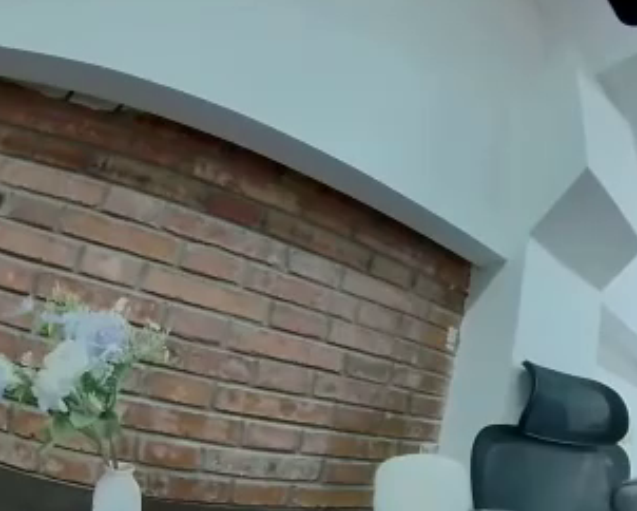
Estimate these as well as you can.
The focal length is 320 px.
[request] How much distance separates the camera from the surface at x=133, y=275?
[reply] 56.8 cm.
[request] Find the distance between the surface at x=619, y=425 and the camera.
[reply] Estimated at 42.8 cm.
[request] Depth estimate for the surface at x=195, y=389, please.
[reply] 54.2 cm, roughly.
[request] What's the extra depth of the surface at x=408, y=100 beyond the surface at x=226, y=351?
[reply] by 11.9 cm
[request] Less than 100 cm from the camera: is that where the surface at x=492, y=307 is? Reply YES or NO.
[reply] YES
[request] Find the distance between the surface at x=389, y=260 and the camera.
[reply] Around 73.7 cm.
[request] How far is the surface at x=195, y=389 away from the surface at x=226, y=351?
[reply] About 8.8 cm apart.
